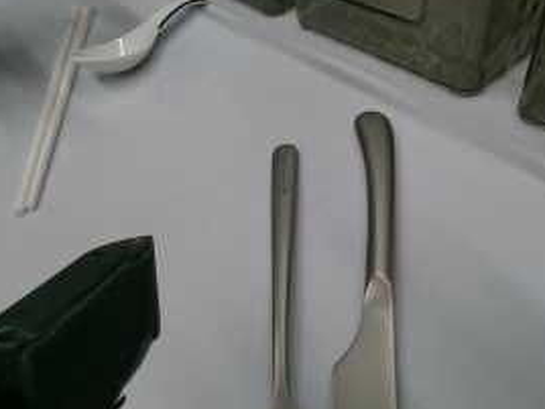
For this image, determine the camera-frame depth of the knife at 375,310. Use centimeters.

approx. 16.0 cm

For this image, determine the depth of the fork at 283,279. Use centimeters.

approx. 17.7 cm

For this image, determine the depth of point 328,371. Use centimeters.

approx. 15.0 cm

